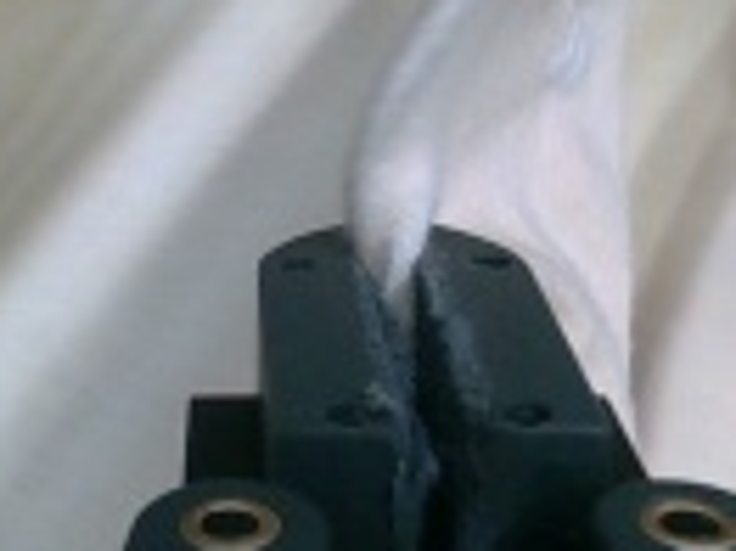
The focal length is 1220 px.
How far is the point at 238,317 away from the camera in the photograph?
0.18 metres

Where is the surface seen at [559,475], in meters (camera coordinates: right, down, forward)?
(0.011, 0.012, 0.075)

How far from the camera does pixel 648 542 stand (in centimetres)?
6.7

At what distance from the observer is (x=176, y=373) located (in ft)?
0.56

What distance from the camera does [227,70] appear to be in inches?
7.79

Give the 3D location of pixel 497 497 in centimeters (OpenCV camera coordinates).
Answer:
(0.8, 1.3, 7.5)

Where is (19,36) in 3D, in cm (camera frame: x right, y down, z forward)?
(-5.7, -3.9, 19.5)

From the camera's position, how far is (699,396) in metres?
0.18

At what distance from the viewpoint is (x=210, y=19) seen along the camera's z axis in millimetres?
203

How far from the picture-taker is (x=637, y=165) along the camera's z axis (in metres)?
0.20

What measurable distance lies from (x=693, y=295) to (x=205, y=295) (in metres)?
0.07

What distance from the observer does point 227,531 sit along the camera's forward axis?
7.0 centimetres

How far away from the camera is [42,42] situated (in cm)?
19.5
